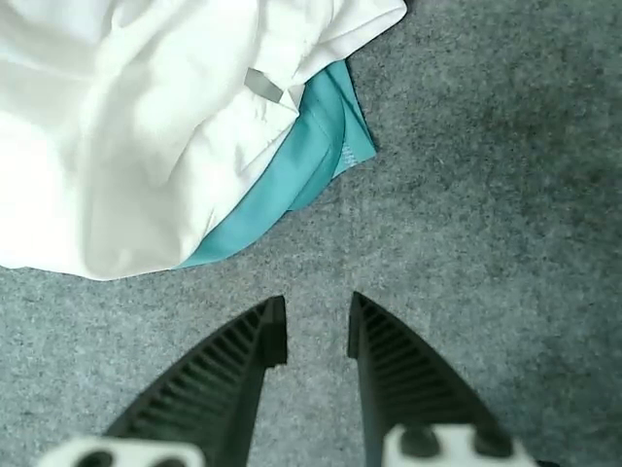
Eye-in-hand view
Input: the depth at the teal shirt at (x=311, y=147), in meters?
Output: 0.225 m
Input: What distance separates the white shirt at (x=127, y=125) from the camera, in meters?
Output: 0.189 m
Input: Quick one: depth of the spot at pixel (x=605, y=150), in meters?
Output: 0.226 m
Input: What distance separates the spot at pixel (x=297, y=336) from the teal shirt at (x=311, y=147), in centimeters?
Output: 11.2 cm
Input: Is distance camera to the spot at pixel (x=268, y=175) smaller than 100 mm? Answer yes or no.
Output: no
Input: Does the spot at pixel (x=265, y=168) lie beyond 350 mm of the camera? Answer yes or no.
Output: no
